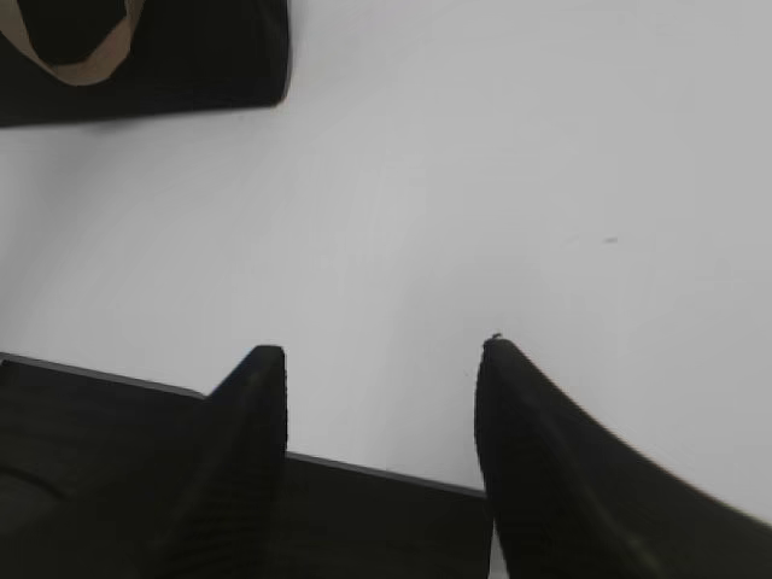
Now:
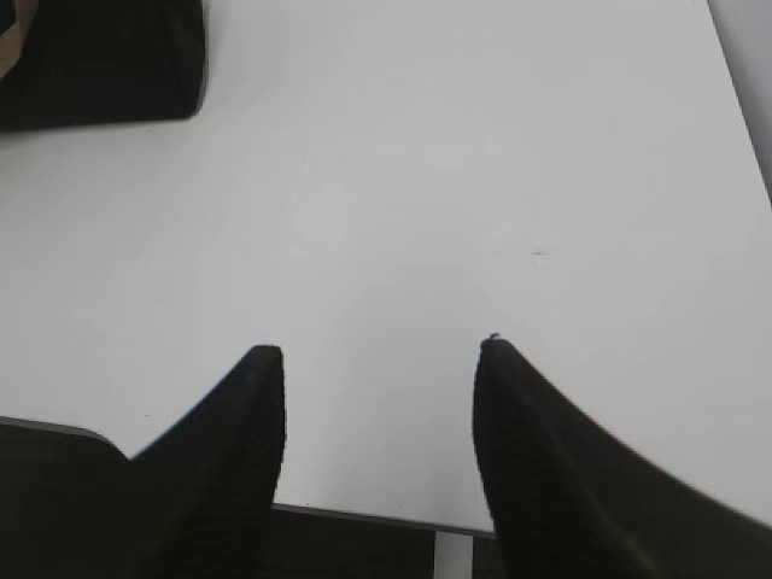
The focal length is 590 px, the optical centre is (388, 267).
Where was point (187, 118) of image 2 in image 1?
[274, 105]
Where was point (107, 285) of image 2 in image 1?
[205, 260]
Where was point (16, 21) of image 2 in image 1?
[126, 16]
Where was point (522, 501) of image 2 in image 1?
on the gripper
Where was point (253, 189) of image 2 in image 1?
[334, 175]
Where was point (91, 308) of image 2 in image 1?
[191, 281]
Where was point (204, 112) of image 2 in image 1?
[290, 98]
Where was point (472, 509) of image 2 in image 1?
hidden
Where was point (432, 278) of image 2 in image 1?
[501, 263]
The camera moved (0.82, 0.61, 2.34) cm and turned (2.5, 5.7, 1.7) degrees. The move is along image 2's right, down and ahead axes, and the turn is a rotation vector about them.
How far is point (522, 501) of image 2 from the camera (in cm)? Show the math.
In image 1: it moves with the camera, so can't triangulate
Depth by eye ~ 9.1 cm
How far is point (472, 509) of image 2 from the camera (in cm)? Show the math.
In image 1: hidden, so can't triangulate
Depth by eye ~ 31.4 cm
